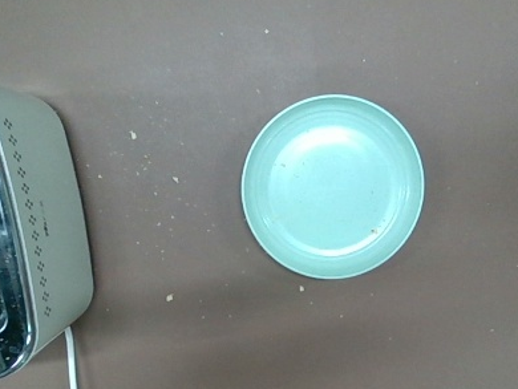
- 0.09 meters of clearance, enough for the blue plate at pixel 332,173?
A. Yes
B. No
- B.
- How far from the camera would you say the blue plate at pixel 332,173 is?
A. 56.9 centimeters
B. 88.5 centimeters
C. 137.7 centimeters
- A.
